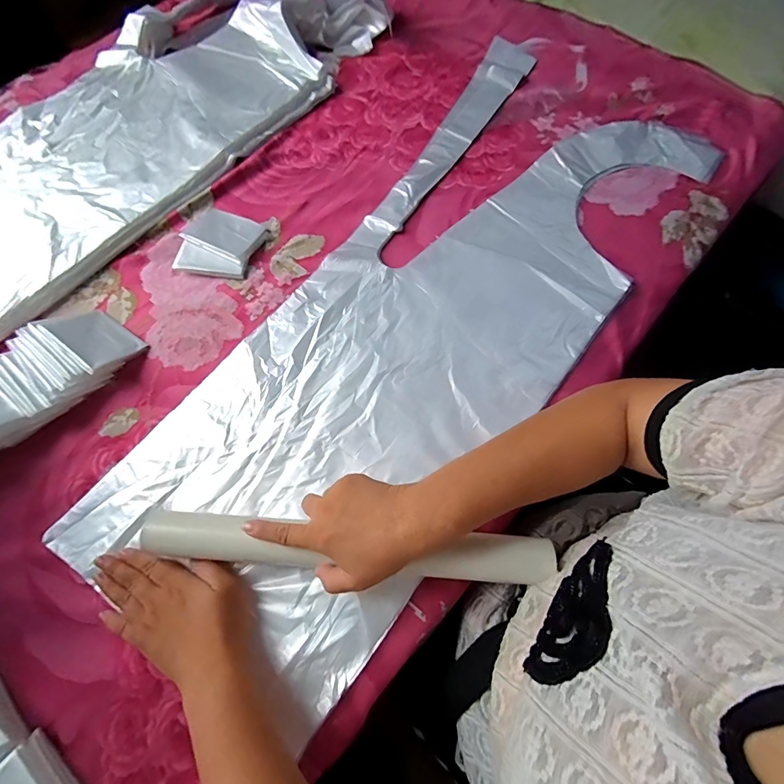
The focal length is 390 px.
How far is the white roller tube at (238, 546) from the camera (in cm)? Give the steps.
Opposite edges: (139, 533), (557, 562)
Physical size ~ 37.1 cm
Size in pixels = sqrt((557 - 139)**2 + (562 - 533)**2) = 419 px
Depth = focal length * physical size / size in pixels = 390 * 37.1 / 419 = 34.5 cm
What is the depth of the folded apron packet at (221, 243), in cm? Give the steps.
Opposite edges: (180, 233), (256, 251)
Physical size ~ 9.9 cm
Size in pixels = sqrt((256 - 180)**2 + (251 - 233)**2) = 78 px
Depth = focal length * physical size / size in pixels = 390 * 9.9 / 78 = 49.5 cm
